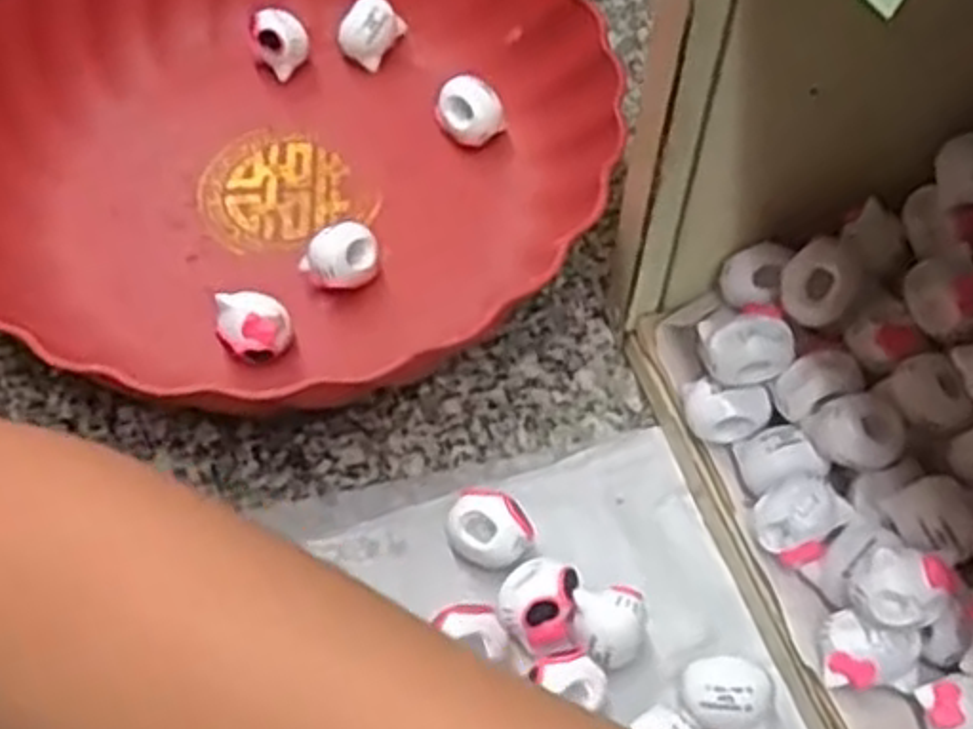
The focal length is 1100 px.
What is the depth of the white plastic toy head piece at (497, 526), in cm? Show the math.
Endpoints: (446, 532), (536, 532)
Real span: about 2.8 cm
Span in the image = 536 - 446 = 90 px
Depth = focal length * real span / span in the image = 1100 * 2.8 / 90 = 34.2 cm
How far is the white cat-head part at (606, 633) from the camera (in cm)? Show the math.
Endpoints: (610, 585), (611, 672)
Real span: about 2.5 cm
Span in the image = sqrt((611 - 610)^2 + (672 - 585)^2) = 87 px
Depth = focal length * real span / span in the image = 1100 * 2.5 / 87 = 31.6 cm
